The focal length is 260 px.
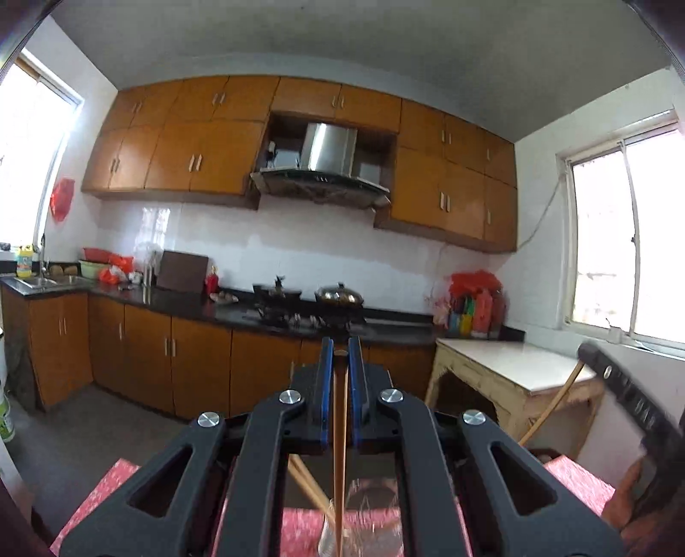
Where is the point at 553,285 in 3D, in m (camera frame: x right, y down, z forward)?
(1.379, 0.048, 1.316)

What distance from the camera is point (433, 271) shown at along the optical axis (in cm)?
199.6

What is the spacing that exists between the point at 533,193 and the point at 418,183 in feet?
3.115

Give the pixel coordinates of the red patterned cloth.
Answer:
(107, 484)

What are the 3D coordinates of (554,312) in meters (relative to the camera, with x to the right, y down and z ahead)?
(1.363, 0.217, 1.277)

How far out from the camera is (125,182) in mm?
1306

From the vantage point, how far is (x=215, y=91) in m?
1.366

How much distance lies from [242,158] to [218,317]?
95.6 centimetres

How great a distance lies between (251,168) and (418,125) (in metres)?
1.165

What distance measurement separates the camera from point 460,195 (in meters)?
1.631

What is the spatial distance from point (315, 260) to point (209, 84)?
1585 millimetres

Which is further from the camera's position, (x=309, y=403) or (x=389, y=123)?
(x=389, y=123)

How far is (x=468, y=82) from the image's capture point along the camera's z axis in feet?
4.458

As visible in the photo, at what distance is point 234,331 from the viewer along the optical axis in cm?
126.6

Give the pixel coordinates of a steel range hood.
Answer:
(330,150)

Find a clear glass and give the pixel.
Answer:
(368, 527)

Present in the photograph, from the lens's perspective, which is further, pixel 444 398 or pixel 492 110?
pixel 492 110

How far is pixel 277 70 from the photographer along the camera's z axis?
1432 millimetres

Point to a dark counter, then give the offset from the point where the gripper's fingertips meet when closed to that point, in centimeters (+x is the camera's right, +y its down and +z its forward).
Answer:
(193, 306), offset (-87.4, 13.2, 124.9)

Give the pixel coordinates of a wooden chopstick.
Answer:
[341, 429]

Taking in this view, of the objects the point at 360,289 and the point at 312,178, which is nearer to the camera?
the point at 312,178

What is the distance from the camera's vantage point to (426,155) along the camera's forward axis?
1588 millimetres

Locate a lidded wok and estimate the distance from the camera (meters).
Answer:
(341, 294), 1.551 meters
